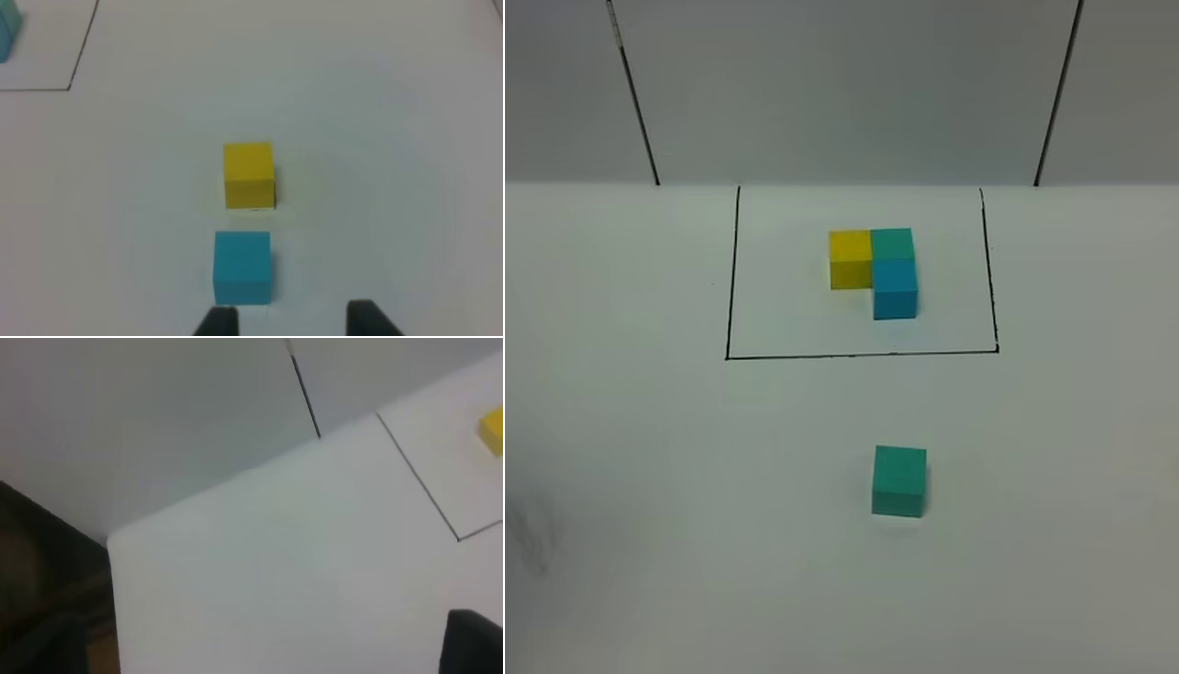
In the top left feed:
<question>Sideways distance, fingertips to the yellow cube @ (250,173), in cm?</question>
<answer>Left: 1.0 cm.</answer>
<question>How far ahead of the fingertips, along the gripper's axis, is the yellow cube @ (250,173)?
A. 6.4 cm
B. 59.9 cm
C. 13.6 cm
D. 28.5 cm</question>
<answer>D. 28.5 cm</answer>
